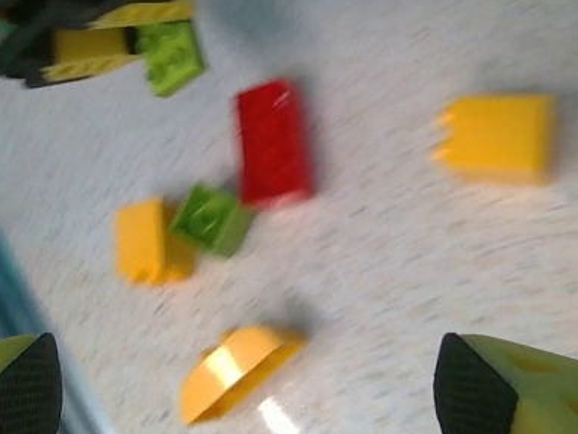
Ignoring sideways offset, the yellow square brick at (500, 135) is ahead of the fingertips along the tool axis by 14.9 cm.
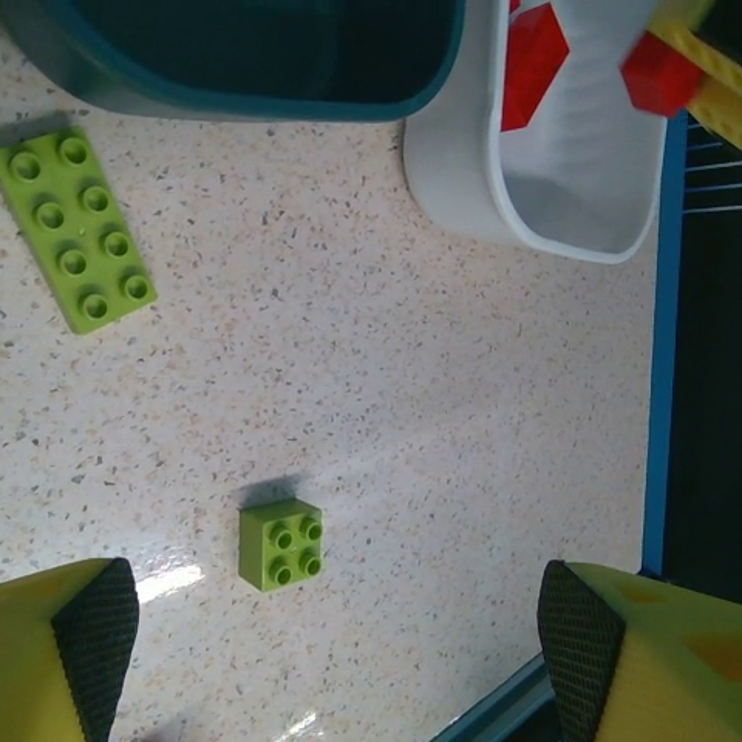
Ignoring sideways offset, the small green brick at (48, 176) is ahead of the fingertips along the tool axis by 13.1 cm.
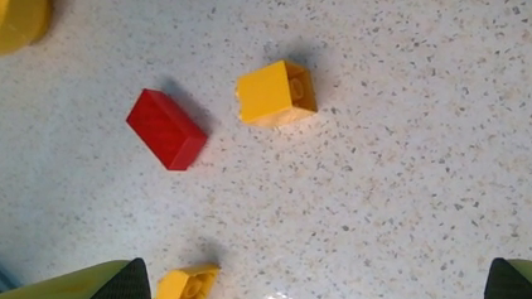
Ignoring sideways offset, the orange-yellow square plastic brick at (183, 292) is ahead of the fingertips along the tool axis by 16.8 cm.
